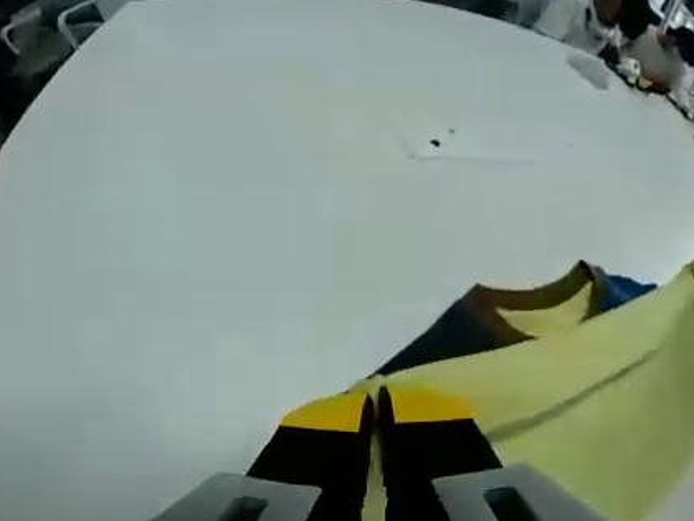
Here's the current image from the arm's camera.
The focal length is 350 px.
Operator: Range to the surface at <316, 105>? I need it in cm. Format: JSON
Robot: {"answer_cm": 42.1}
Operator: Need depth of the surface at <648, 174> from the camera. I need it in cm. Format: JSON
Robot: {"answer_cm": 41.8}
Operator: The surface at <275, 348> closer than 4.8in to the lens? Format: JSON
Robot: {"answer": false}
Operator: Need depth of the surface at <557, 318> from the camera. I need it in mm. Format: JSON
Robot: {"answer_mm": 249}
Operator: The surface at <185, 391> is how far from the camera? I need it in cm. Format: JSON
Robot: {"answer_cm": 20.7}
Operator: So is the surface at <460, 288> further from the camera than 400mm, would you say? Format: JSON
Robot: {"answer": false}
